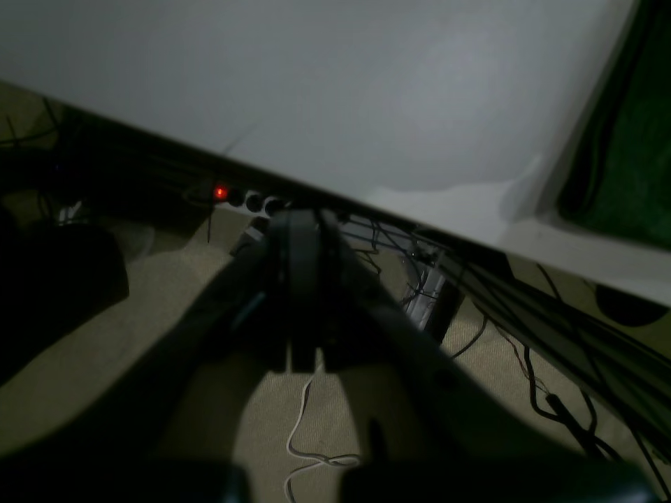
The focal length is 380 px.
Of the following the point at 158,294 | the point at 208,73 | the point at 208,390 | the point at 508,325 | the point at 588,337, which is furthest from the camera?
the point at 158,294

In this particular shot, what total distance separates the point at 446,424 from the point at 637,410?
1.528ft

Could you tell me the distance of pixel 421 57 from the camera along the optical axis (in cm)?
13.7

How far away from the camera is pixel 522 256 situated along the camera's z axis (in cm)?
16.4

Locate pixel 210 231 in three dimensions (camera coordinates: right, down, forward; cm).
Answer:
(-28.4, -4.5, 83.9)

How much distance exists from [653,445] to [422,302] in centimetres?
54.3

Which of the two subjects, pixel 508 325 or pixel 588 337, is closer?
pixel 588 337

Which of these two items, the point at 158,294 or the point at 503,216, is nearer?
the point at 503,216

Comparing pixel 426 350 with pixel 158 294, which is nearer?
pixel 426 350

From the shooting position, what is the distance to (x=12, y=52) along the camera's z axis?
11.6 centimetres

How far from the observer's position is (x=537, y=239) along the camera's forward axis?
16.2 cm

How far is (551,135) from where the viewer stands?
0.150 meters

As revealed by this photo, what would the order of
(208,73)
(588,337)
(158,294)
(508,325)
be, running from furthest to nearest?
(158,294) > (508,325) > (588,337) > (208,73)

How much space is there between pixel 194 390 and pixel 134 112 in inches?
4.25

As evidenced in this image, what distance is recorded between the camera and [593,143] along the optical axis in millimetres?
144

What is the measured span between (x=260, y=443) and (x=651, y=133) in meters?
1.153

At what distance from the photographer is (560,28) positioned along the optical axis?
0.458 ft

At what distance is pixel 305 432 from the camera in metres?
1.084

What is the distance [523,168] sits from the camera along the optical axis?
0.500ft

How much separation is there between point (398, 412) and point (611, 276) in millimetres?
151

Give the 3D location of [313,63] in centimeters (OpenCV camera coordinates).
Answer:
(-0.8, -6.6, 13.3)

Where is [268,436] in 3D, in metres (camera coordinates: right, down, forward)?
(-0.196, 0.533, 1.072)

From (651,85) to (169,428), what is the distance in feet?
0.608
